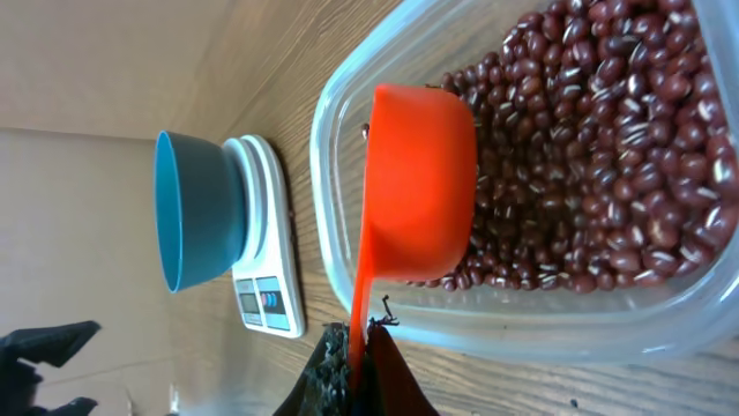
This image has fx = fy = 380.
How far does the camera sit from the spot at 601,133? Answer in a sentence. It's roughly 11.9 cm from the lens.
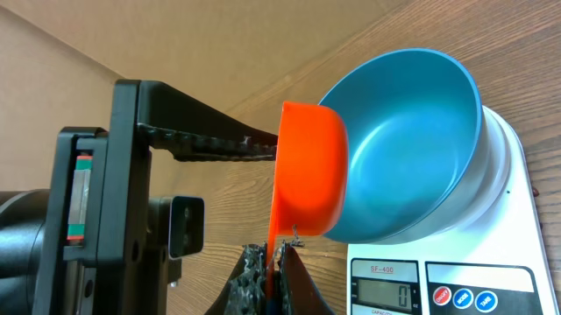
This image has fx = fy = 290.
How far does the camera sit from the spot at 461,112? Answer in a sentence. It's roughly 22.8 cm from the lens.
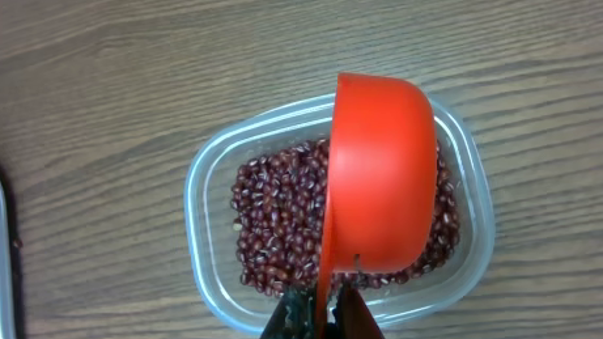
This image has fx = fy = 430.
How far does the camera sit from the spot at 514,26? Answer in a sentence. It's roughly 27.5 cm from the lens.
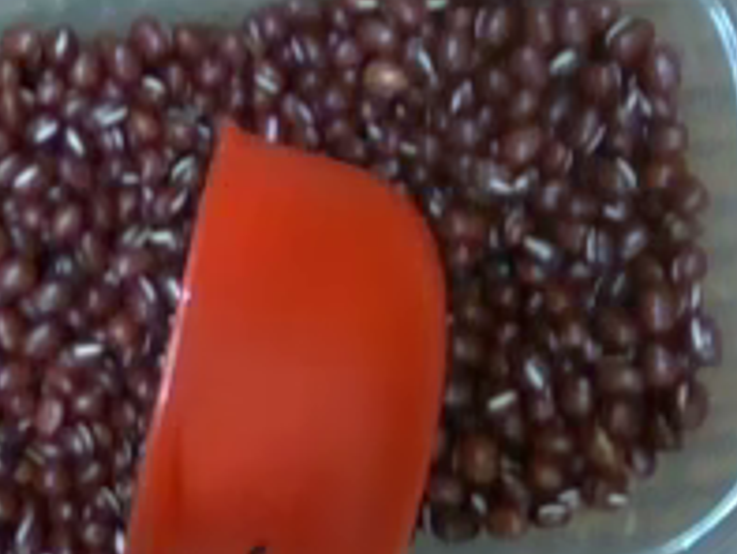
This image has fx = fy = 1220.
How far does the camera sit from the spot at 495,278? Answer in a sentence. It's roughly 20.4 cm from the lens.
